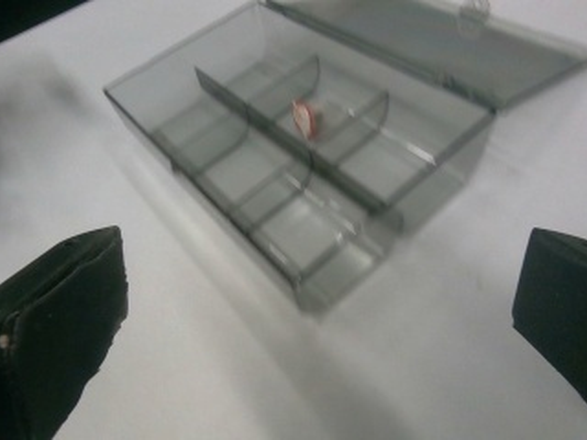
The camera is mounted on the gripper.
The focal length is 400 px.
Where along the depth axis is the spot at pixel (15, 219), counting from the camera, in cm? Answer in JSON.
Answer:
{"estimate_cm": 25.1}
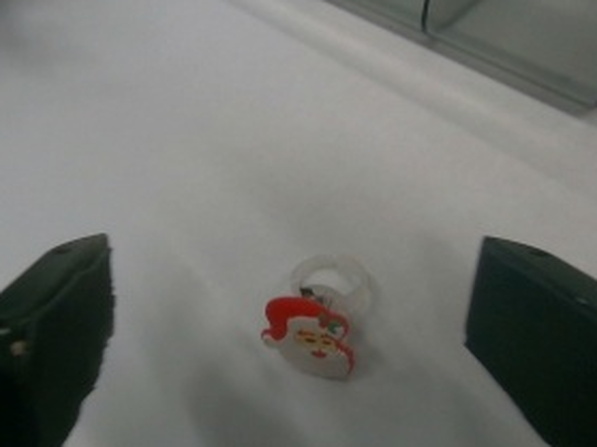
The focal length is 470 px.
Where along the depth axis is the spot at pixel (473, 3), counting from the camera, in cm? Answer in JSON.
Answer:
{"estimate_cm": 19.2}
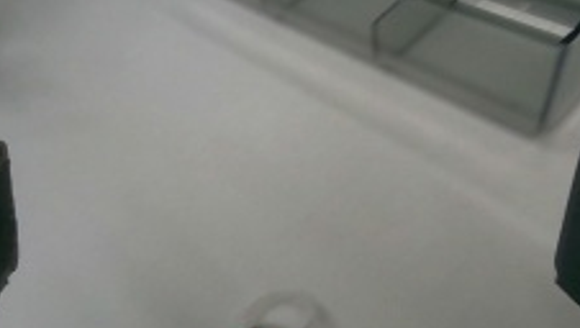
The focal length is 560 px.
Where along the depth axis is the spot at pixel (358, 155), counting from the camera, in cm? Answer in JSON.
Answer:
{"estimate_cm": 19.6}
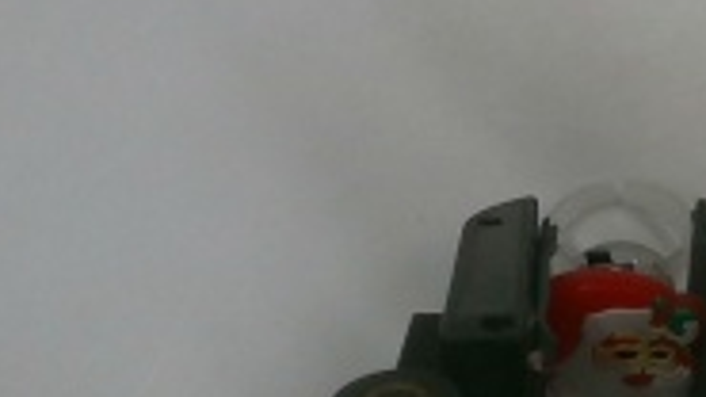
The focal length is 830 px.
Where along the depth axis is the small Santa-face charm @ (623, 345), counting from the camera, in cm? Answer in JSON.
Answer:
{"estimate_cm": 7.8}
